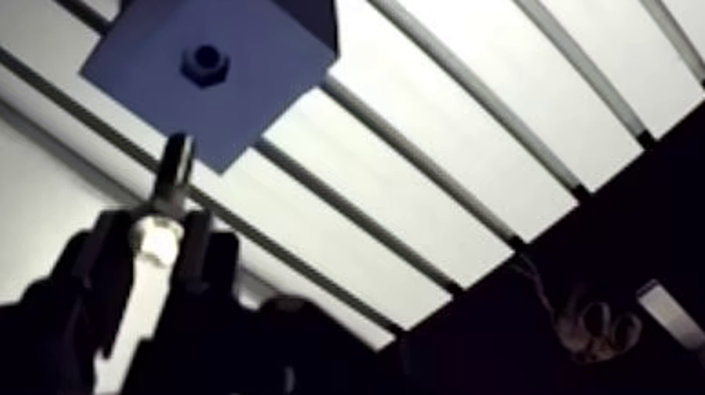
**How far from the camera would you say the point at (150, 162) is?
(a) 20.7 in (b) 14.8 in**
b

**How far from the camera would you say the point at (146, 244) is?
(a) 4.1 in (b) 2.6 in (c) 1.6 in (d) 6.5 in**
d

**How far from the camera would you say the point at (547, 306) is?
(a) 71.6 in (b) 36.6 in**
a

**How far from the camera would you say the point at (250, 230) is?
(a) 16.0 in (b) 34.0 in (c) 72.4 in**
a

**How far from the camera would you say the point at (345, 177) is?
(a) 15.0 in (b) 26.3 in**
a

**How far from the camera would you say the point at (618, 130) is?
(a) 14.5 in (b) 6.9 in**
a

